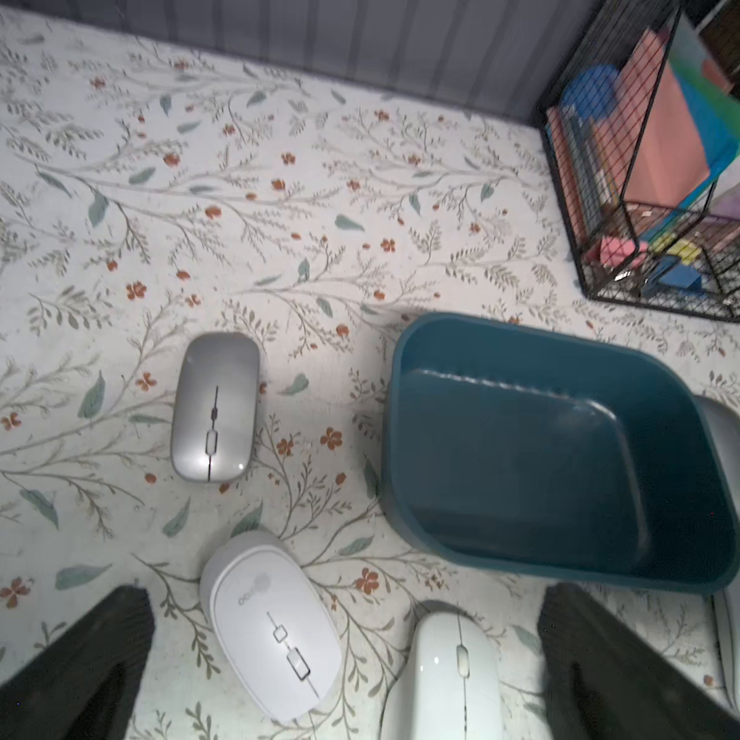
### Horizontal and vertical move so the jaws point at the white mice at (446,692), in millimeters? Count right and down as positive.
60, 172

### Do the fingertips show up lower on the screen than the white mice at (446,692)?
no

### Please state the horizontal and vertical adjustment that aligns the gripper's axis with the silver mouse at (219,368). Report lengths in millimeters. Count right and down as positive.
-87, 47

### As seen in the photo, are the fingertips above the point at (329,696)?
yes

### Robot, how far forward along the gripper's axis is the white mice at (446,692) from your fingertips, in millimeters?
71

